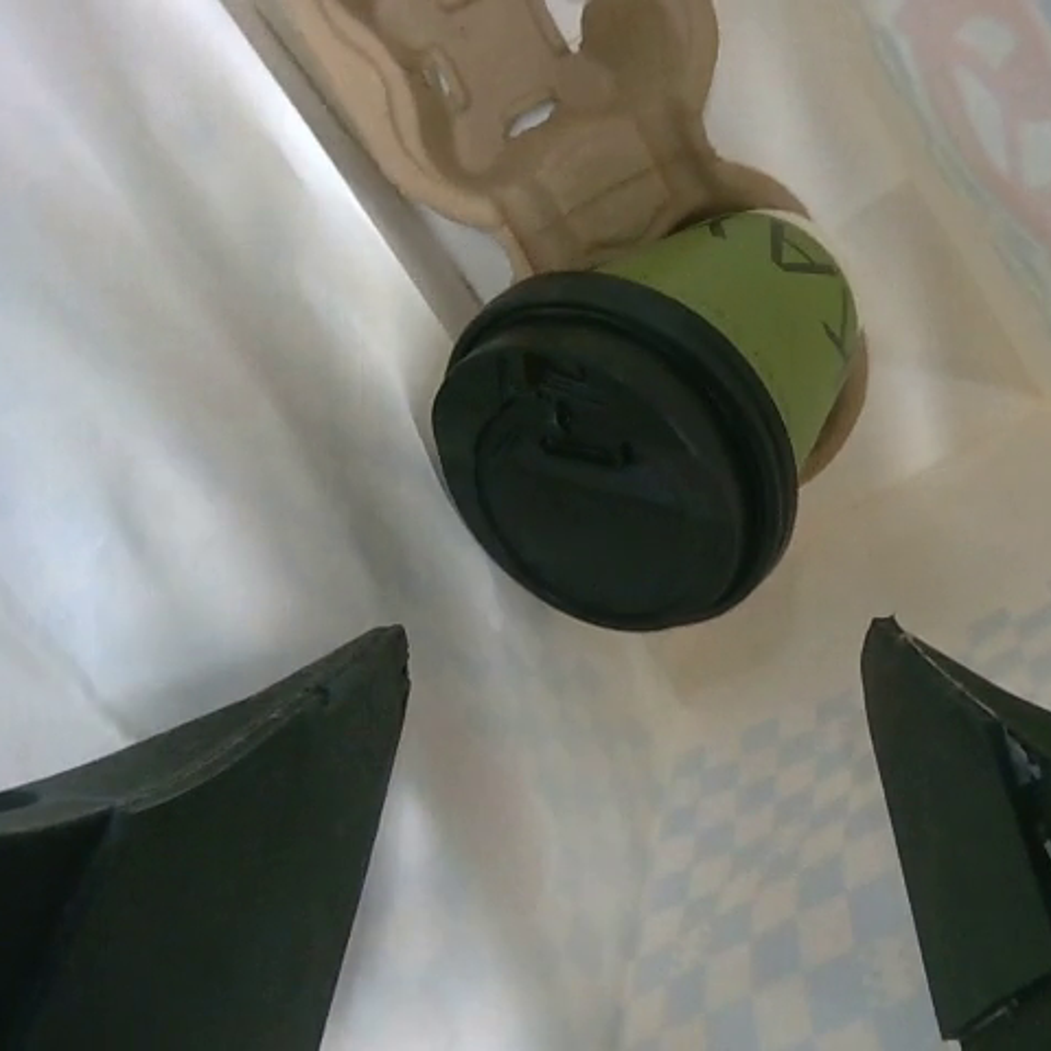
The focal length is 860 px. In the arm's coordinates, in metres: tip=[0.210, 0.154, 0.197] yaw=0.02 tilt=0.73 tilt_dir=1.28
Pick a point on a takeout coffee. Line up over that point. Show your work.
Takeout coffee: pixel (625, 439)
Spot straight below the gripper: (574, 574)
Error right in the image: about 0.008 m
Error up in the image: about 0.033 m
Image right, in the arm's axes = (cos(yaw), sin(yaw)) = (cos(0.02), sin(0.02)) = (1.000, 0.020)
Image up, in the arm's axes = (-sin(yaw), cos(yaw)) = (-0.020, 1.000)
Move = error right * image right + error up * image up = 0.008 * (1.000, 0.020) + 0.033 * (-0.020, 1.000) = (0.007, 0.033) m
Goal = tip + move = (0.210, 0.154) + (0.007, 0.033) = (0.217, 0.187) m
Distance to move = sqrt(0.007^2 + 0.033^2) = 0.034 m
Lined up already (within 0.02 m)? 0.034 >= 0.02, so no
